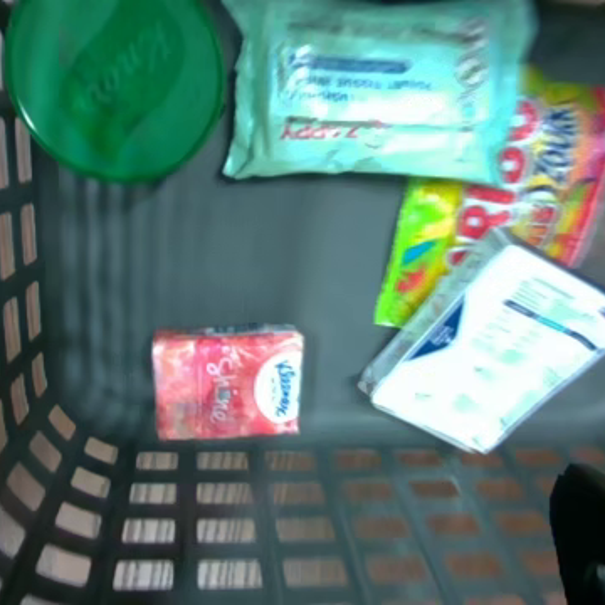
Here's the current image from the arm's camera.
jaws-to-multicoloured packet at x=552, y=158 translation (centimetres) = right 12.4 / up 2.3 / forward 17.9
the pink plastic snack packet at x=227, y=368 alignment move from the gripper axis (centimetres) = left 2.4 / down 7.6
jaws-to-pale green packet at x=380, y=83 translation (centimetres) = right 4.3 / up 5.5 / forward 17.3
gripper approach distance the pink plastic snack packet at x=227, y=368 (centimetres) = 15.9
